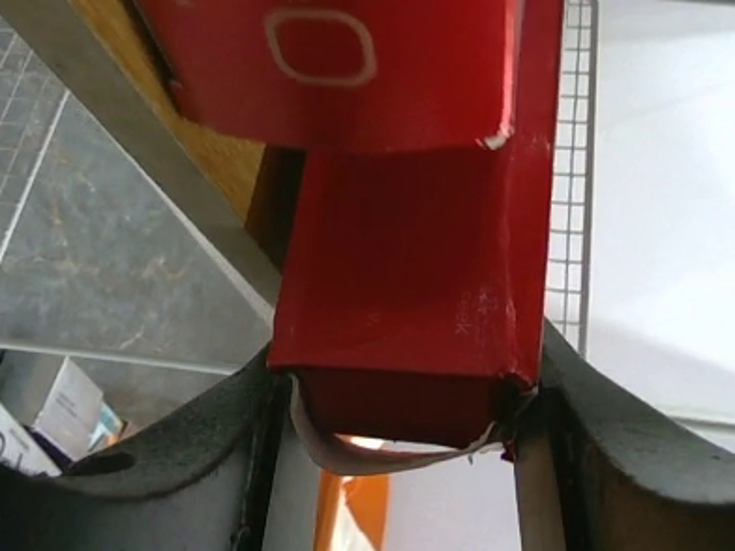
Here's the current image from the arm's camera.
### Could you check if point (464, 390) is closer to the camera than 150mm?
Yep.

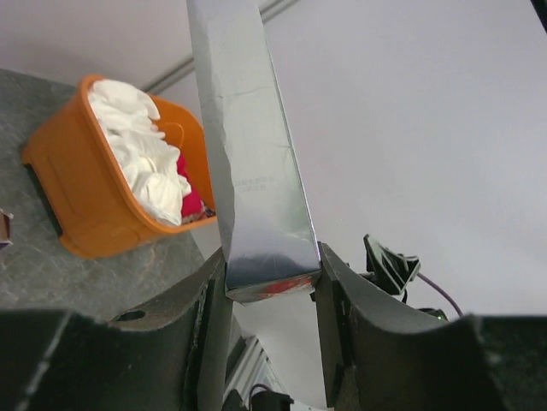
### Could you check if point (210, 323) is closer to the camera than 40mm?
Nope.

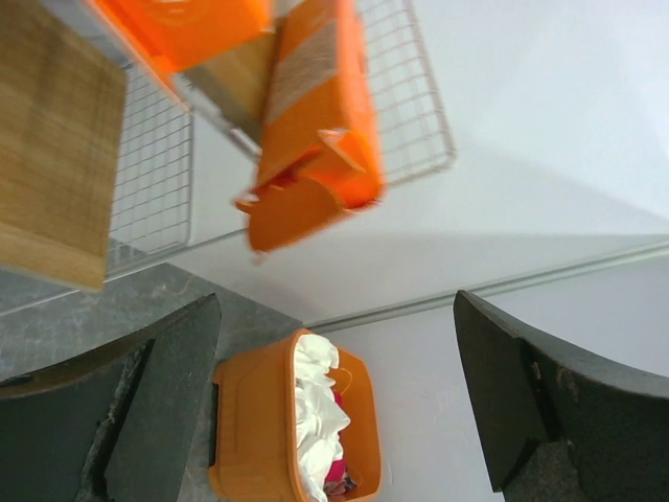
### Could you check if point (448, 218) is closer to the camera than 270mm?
Nope.

